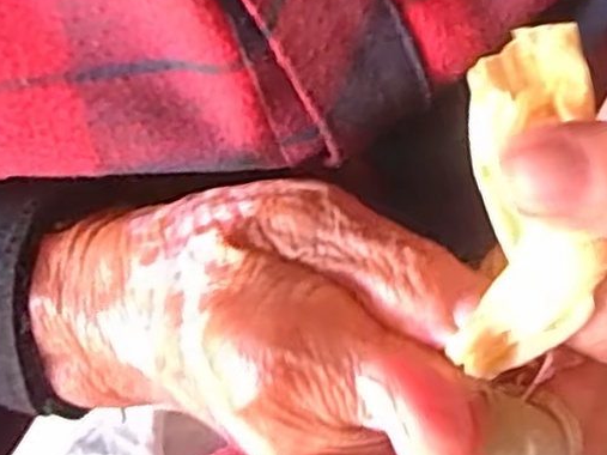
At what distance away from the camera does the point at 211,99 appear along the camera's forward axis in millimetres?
211

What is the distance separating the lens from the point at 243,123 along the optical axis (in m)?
0.21

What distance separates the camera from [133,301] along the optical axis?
21.0cm

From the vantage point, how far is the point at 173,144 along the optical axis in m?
0.22

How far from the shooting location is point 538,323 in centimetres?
15.1

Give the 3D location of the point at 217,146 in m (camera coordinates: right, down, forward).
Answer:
(-0.019, -0.020, 0.216)

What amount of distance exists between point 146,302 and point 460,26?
0.10 m

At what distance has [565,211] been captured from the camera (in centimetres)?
13.6

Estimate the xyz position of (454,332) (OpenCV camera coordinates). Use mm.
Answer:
(31, 21, 168)

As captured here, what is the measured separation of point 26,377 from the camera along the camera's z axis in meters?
0.24

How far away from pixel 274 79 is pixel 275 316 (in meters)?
0.06

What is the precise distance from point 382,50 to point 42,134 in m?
0.08

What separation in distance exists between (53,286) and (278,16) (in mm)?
88

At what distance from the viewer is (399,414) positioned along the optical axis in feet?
0.47

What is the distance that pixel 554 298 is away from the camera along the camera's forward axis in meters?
0.15

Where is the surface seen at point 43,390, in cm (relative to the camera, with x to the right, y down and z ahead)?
(-6.3, 4.2, 24.4)
